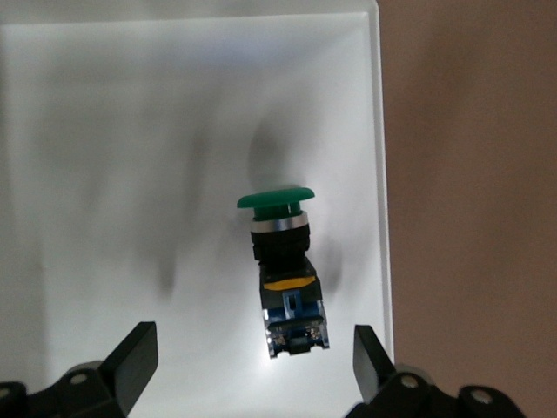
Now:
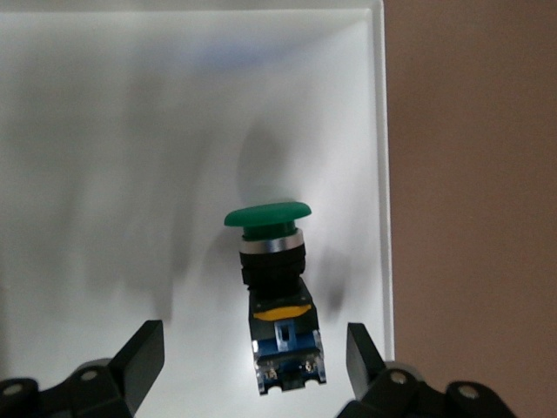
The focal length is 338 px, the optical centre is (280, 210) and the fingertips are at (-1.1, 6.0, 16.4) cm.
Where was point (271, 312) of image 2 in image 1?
[279, 283]
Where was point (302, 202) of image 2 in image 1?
[306, 187]
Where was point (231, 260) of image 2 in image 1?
[243, 241]
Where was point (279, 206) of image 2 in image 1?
[286, 191]
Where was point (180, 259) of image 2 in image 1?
[197, 239]
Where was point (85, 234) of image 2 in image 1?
[106, 219]
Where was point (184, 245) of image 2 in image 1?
[201, 226]
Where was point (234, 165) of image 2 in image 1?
[243, 156]
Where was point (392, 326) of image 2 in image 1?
[391, 308]
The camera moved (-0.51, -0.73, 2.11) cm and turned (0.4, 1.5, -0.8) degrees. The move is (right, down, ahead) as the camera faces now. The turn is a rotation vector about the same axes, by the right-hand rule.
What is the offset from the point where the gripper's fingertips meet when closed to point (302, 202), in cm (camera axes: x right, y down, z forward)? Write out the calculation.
Same point in image 1: (306, 187)
Lens distortion: small
Without the rotation = (306, 187) rotated by (-0.4, -1.5, 0.8) degrees = (297, 190)
Shift in y = 190 - 202 = -12 px
Pixels from centre = 190 - 210 = -20 px
Depth = (focal length * move down - pixels from centre * move ahead) / shift = (338 * (-0.73) - (-20) * 2.11) / (-12) = (-246.74 - (-42.2)) / (-12) = -204.54 / (-12) = 17.0 cm
Right of the camera = (x - centre x) * depth / focal length = (302 - 280) * 17.0 / 338 = 1.1 cm
Down from the camera = (y - centre y) * depth / focal length = (202 - 210) * 17.0 / 338 = -0.4 cm
Offset = (right, down, depth) - fingertips = (1.1, -0.4, 17.0) - (-1.1, 6.0, 16.4) = (2.2, -6.4, 0.6) cm
Between the fingers? no
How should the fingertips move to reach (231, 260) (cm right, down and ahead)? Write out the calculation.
Same point in image 1: (243, 241)
Lens distortion: small
Without the rotation = (243, 241) rotated by (-0.4, -1.5, 0.8) degrees = (234, 243)
Shift in y = 243 - 260 = -17 px
Pixels from centre = 243 - 210 = 33 px
Depth = (focal length * move down - pixels from centre * move ahead) / shift = (338 * (-0.73) - 33 * 2.11) / (-17) = (-246.74 - 69.63) / (-17) = -316.37 / (-17) = 18.6 cm
Right of the camera = (x - centre x) * depth / focal length = (231 - 280) * 18.6 / 338 = -2.7 cm
Down from the camera = (y - centre y) * depth / focal length = (260 - 210) * 18.6 / 338 = 2.8 cm
Offset = (right, down, depth) - fingertips = (-2.7, 2.8, 18.6) - (-1.1, 6.0, 16.4) = (-1.6, -3.2, 2.2) cm
Between the fingers? no
